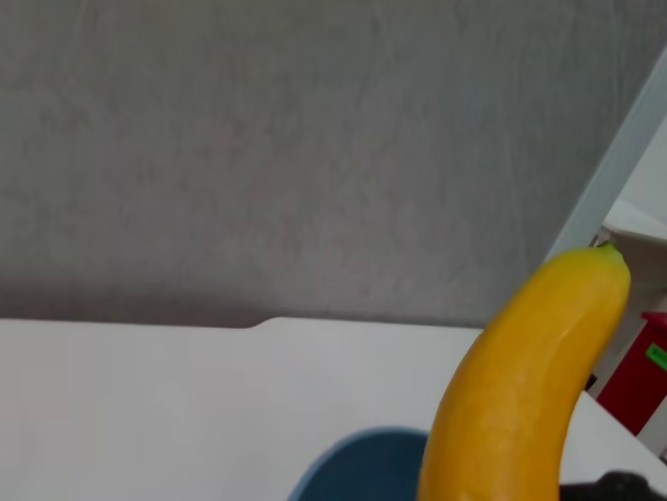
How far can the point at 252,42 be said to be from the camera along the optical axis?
0.50 metres

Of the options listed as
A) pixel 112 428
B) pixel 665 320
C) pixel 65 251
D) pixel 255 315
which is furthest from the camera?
pixel 665 320

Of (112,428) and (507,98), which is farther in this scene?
(507,98)

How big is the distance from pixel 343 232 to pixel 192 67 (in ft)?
0.77

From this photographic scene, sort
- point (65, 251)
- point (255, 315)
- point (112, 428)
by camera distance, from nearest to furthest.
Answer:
1. point (112, 428)
2. point (65, 251)
3. point (255, 315)

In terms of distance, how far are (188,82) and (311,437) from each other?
299mm

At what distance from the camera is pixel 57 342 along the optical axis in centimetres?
49.3

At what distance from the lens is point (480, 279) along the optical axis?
30.47 inches

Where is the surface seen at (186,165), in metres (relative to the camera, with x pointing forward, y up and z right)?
(0.544, 0.075, -0.120)

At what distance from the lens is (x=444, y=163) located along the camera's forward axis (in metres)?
0.65

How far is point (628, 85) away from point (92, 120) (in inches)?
21.05

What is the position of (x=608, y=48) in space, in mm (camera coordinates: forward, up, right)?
(634, 203, 278)

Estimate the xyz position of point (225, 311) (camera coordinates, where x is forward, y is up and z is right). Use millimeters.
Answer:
(660, -61, -105)

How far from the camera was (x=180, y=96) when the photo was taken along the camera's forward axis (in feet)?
1.66

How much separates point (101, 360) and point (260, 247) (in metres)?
0.19

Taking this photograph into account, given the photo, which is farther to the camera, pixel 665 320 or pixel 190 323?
pixel 665 320

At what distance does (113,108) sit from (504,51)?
1.160 feet

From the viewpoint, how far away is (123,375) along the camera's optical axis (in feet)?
1.60

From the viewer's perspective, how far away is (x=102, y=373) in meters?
0.48

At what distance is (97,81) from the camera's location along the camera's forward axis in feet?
1.56

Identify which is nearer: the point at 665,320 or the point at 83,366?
the point at 83,366

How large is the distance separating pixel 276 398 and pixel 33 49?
32.4cm

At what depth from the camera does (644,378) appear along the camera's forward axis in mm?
1551
